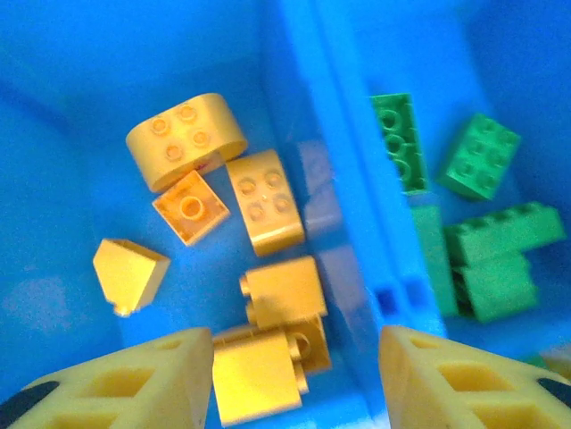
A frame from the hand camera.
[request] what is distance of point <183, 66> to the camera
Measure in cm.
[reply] 22.6 cm
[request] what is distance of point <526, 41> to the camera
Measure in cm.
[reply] 20.5 cm
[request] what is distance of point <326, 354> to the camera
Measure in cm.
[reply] 19.3 cm
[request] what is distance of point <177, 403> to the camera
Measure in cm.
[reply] 6.9 cm
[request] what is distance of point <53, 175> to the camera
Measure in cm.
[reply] 19.0 cm
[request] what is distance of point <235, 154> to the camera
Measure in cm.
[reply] 21.8 cm
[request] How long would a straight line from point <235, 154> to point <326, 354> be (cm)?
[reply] 13.0 cm
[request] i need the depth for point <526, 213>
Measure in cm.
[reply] 21.0 cm
